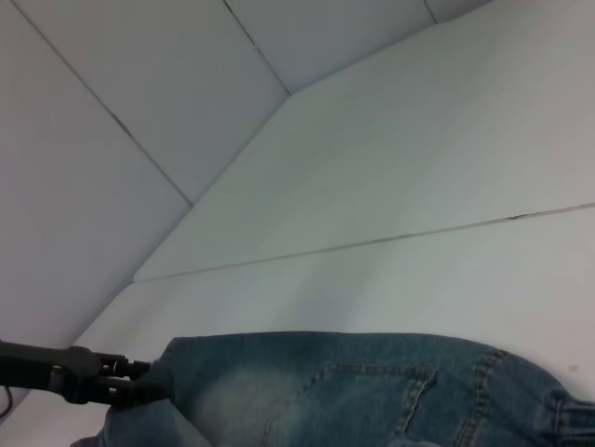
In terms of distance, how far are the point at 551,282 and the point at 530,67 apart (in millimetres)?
354

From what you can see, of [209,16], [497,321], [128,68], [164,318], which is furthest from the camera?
[209,16]

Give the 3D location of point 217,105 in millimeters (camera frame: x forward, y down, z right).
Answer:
(1102, -232, -167)

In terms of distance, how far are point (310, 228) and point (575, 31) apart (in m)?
0.379

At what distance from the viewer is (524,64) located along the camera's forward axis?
66.5 cm

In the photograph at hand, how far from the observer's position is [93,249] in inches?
36.40

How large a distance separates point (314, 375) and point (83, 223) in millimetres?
596

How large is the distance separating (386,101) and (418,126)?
15.3 centimetres

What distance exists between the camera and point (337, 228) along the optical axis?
2.098ft

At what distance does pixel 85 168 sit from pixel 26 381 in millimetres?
519

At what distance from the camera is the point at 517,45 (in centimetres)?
72.0

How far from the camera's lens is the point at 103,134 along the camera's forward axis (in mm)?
944

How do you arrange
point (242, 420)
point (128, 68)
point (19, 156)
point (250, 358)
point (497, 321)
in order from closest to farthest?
point (497, 321)
point (242, 420)
point (250, 358)
point (19, 156)
point (128, 68)

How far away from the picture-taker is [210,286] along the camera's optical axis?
73.9 centimetres

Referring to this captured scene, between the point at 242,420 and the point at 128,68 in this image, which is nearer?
the point at 242,420

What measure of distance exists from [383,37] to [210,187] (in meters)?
0.427

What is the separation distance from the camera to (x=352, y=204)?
664 mm

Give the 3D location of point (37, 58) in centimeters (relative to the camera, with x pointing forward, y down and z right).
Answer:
(88.1, -25.7, -41.1)

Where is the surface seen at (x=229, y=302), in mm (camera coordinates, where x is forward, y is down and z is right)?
(670, 93, -87)

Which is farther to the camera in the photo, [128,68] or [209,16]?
[209,16]

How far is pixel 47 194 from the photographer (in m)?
0.881

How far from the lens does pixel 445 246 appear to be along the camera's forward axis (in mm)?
490

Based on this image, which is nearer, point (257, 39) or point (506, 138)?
point (506, 138)
